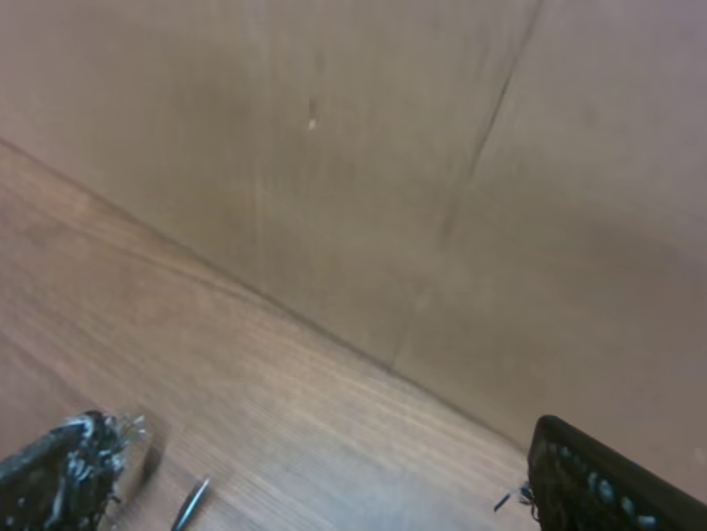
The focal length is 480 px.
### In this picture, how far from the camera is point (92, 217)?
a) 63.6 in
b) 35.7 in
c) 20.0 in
c

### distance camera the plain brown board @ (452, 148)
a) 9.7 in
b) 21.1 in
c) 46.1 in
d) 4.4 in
a

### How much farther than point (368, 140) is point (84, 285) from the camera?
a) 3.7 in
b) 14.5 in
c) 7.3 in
c

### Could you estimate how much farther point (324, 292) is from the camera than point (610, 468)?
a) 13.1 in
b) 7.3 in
a

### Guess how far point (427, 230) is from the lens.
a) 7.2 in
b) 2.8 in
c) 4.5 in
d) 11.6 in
d

